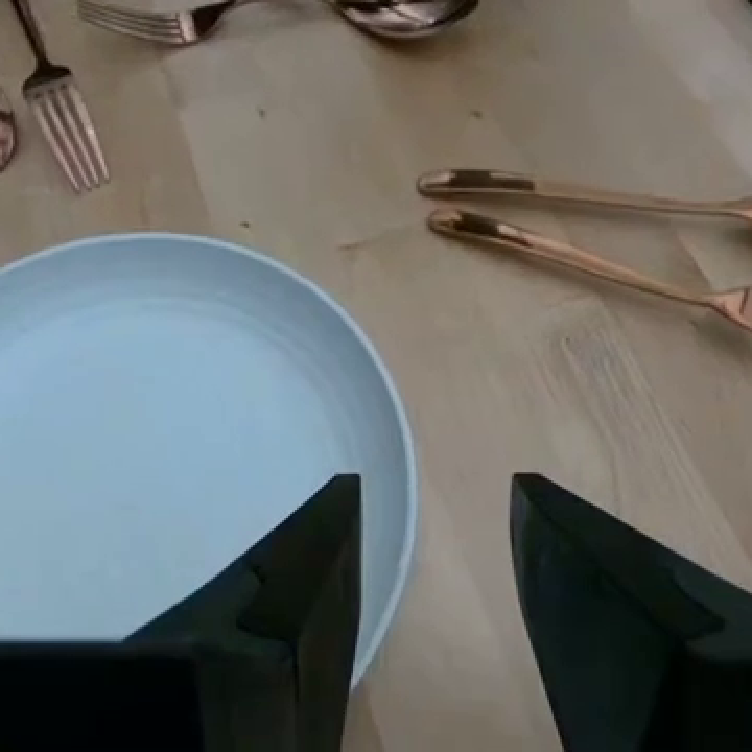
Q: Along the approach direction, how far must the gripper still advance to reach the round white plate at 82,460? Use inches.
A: ~4.7 in.
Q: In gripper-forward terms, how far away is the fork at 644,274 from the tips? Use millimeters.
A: ~179 mm.
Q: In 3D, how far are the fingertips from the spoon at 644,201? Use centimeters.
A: ~23.5 cm.
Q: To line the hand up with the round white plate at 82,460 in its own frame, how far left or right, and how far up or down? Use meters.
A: Left by 0.115 m / down by 0.056 m.
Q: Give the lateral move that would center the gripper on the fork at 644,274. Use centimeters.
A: Right by 10.1 cm.
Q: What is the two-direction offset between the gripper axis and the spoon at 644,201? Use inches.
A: Right by 4.2 in / up by 1.0 in.
